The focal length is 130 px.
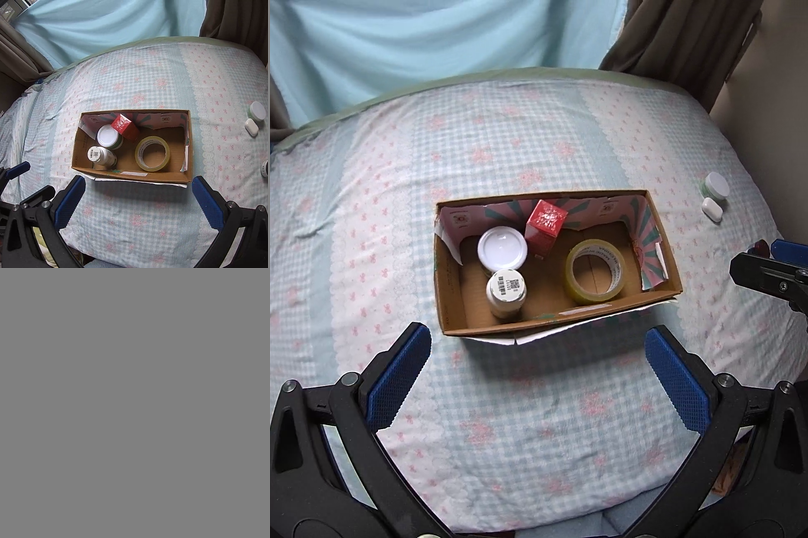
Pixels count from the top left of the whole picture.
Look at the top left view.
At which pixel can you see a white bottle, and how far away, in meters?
[100,155], 0.299 meters

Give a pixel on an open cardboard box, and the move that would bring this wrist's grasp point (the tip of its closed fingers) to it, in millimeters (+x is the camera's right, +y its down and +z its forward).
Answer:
(189, 148), offset (115, -12, 130)

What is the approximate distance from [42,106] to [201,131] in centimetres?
87.4

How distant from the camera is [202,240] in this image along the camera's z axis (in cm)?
22.8

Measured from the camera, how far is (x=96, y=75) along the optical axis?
0.558 meters

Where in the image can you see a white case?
(251, 127)

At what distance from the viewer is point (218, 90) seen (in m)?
0.358

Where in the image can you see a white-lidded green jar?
(256, 111)

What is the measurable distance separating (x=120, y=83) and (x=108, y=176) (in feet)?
1.194

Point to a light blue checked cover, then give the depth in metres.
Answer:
(158, 68), 0.458 metres

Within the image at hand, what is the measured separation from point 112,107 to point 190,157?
1.070 feet

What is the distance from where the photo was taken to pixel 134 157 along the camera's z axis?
1.237 feet

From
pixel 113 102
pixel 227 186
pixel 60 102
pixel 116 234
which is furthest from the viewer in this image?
pixel 60 102

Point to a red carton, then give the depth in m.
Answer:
[125,126], 0.305 m

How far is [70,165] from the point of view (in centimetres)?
44.0

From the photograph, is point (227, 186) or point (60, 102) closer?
point (227, 186)

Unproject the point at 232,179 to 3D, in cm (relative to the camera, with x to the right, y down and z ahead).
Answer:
(29.0, 12.8, 26.9)

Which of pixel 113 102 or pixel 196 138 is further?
pixel 113 102

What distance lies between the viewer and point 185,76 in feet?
1.356

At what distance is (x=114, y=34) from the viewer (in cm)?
69.8

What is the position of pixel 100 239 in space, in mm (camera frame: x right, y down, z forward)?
(-118, 356, 311)

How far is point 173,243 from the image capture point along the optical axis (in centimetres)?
25.1

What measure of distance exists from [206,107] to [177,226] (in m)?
0.375
